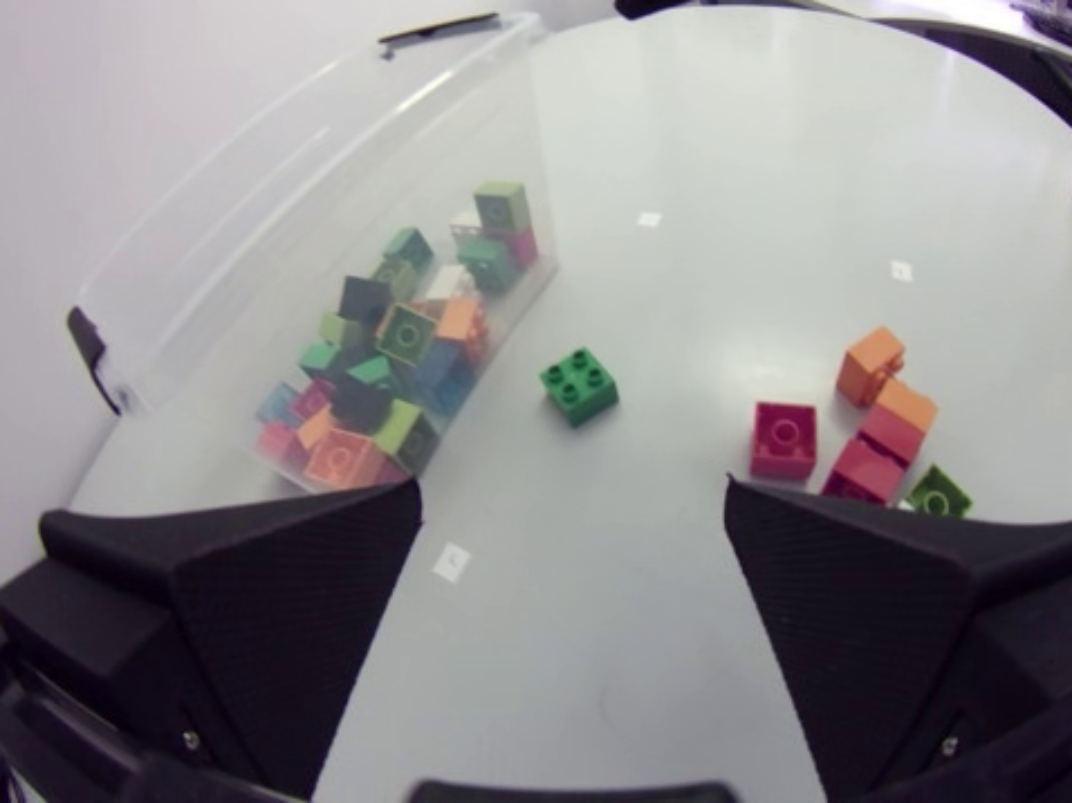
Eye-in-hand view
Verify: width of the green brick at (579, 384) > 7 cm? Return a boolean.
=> False
